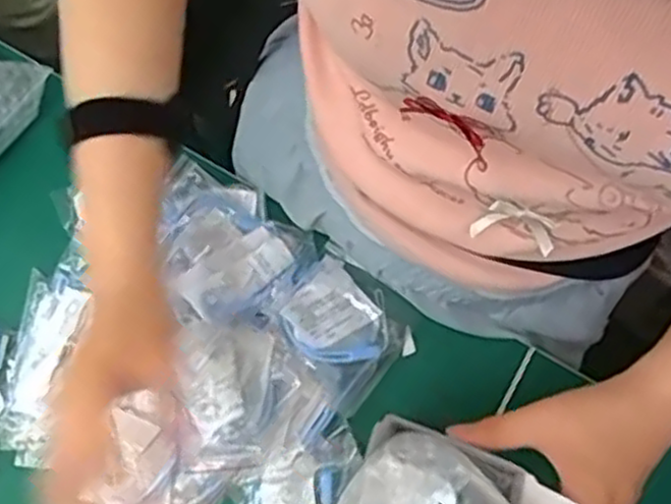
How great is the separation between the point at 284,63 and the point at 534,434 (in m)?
0.261

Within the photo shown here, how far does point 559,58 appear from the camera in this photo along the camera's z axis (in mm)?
248

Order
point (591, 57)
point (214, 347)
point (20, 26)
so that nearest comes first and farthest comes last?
point (591, 57), point (214, 347), point (20, 26)

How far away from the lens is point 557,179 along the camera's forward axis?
0.316m

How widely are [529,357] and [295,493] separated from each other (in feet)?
0.630

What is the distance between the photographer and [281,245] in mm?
542

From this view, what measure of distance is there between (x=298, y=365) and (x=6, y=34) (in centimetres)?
73.5

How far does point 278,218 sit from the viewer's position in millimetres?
570

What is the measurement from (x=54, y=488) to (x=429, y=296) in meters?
0.288

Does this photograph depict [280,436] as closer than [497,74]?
No

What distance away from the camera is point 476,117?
280 millimetres

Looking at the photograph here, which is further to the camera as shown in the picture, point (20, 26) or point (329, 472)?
point (20, 26)

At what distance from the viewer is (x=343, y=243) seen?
1.633ft

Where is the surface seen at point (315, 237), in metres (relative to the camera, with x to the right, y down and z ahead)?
(-0.016, -0.011, 0.562)

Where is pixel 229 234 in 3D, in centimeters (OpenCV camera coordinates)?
(-8.0, -1.3, 55.7)

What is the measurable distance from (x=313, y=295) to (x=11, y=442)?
237mm

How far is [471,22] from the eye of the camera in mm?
251

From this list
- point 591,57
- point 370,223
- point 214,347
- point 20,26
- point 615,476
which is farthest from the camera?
point 20,26

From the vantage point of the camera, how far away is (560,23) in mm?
240

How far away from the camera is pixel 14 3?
952mm

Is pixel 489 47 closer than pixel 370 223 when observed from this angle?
Yes

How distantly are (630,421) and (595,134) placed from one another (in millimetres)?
174

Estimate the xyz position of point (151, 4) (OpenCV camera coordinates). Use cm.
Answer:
(-10.3, -13.9, 40.6)
